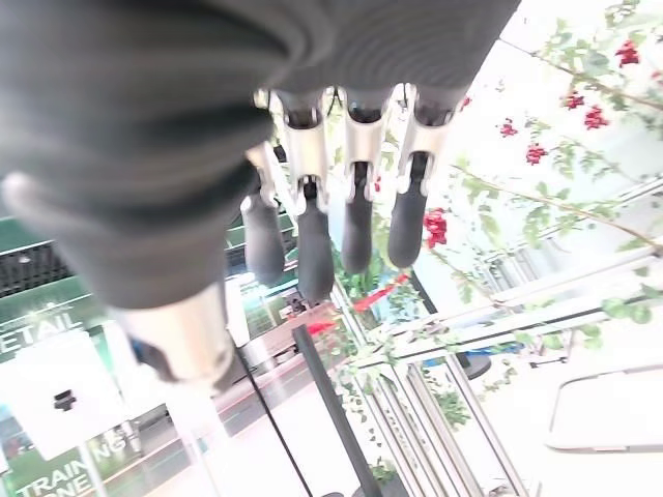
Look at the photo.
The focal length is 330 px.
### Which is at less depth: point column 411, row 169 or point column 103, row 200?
point column 103, row 200

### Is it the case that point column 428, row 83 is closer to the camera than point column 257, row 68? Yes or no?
No

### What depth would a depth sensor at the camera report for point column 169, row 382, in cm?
10.7

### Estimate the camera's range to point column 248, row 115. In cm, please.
6.4

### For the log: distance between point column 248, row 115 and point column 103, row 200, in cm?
3.0

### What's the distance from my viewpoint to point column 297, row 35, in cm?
6.6

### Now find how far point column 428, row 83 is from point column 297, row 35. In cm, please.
5.4

